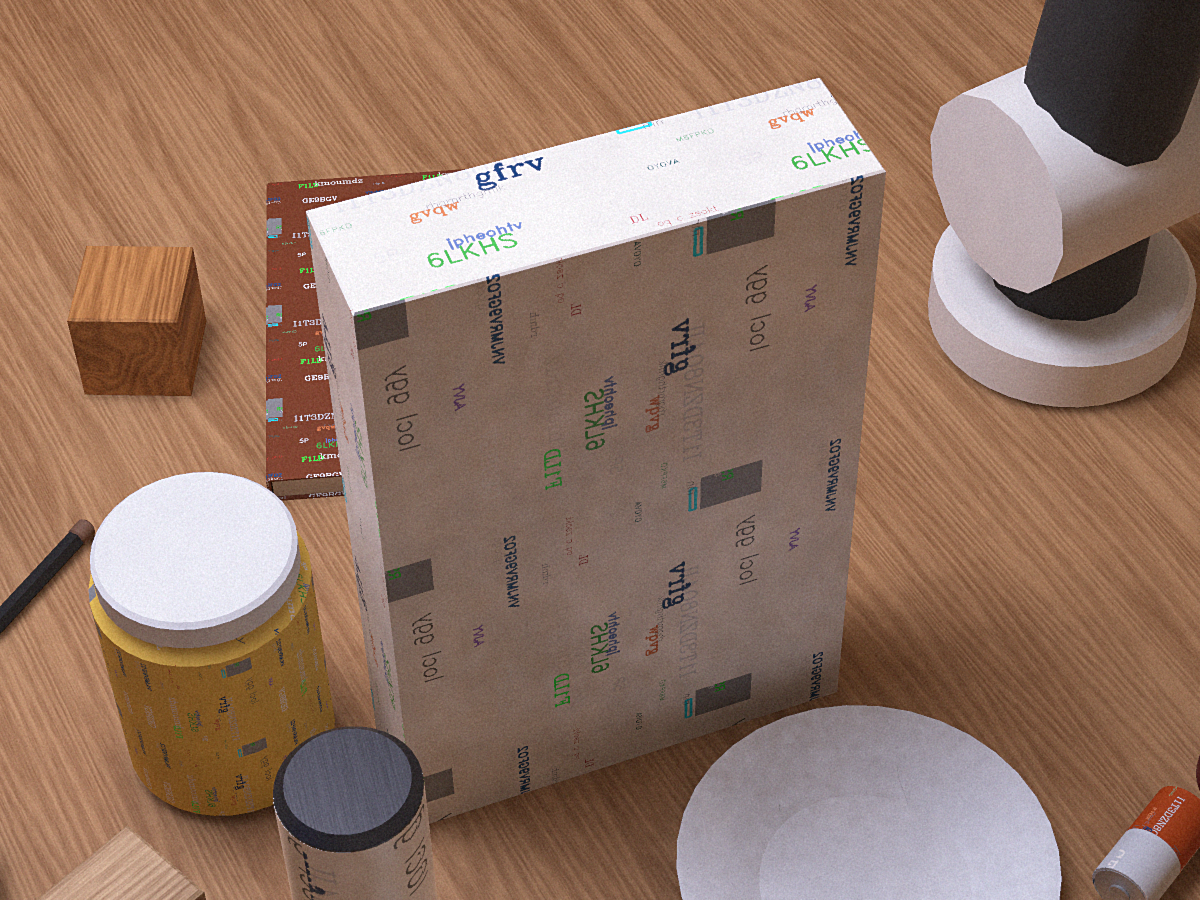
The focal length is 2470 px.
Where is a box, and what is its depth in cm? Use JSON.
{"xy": [603, 435], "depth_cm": 88.1}
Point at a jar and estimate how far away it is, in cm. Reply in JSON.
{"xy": [209, 638], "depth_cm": 93.1}
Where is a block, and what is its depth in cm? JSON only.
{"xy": [137, 320], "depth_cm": 114.2}
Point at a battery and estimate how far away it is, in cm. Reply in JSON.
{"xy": [1152, 848], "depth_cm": 96.9}
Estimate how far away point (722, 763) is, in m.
1.005
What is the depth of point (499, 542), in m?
0.901
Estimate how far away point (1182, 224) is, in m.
1.251
